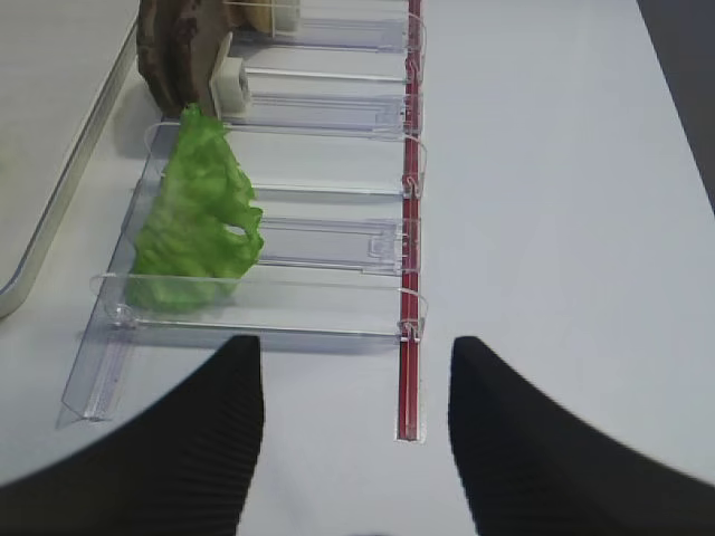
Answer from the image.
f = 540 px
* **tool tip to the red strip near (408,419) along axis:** 13.1cm
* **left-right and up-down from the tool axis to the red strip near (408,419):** 2.7cm right, 12.1cm down
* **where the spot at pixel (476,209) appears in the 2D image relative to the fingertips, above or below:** above
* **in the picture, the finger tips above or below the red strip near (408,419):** above
